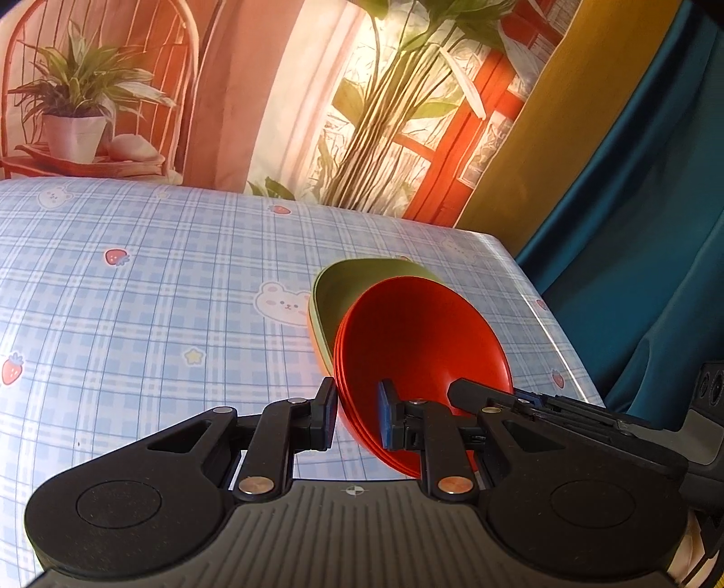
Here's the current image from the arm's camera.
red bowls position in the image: (425,343)
